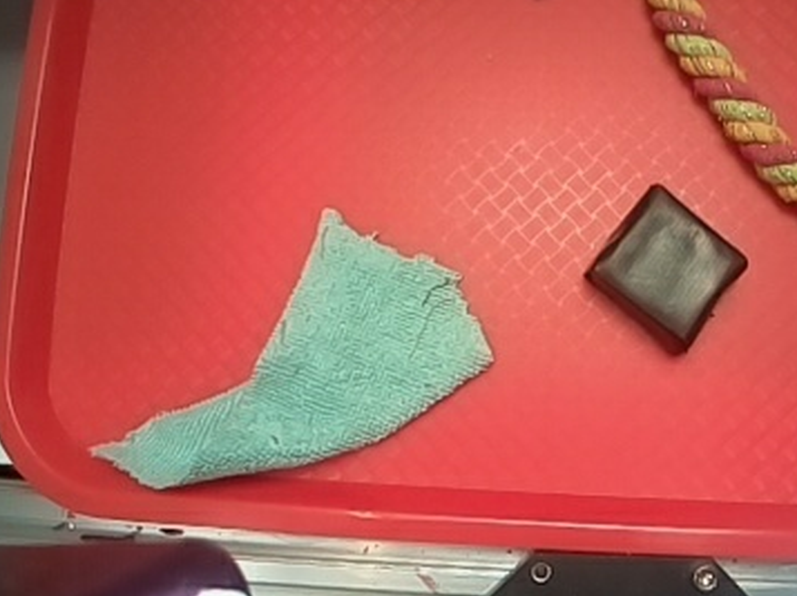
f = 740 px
**I'm about to grab the black block seen at (666, 266). How wide is it?
(A) 7.0 cm
(B) 4.9 cm**
B

**Estimate depth: the light blue cloth seen at (309, 367).
(A) 49.1 cm
(B) 19.3 cm
(C) 78.3 cm
(D) 30.8 cm**
D

**Compute the depth of the red tray seen at (228, 45) in camera coordinates.
(A) 17.2 cm
(B) 32.8 cm
(C) 62.4 cm
(D) 9.1 cm**
B

